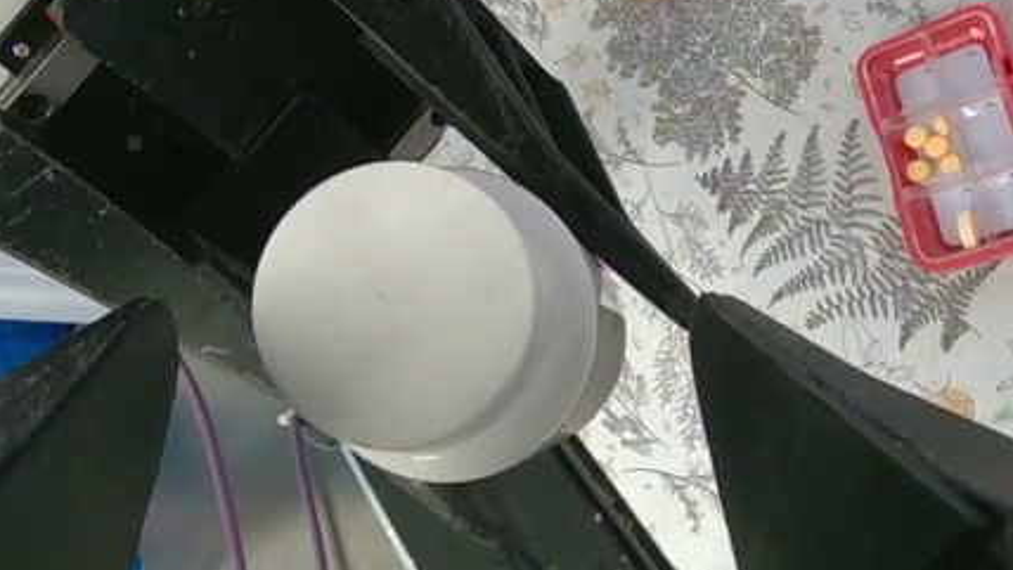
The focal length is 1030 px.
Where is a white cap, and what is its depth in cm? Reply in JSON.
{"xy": [439, 337], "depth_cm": 13.6}
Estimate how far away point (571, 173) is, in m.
0.193
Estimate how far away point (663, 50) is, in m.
0.593
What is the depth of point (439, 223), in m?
0.139
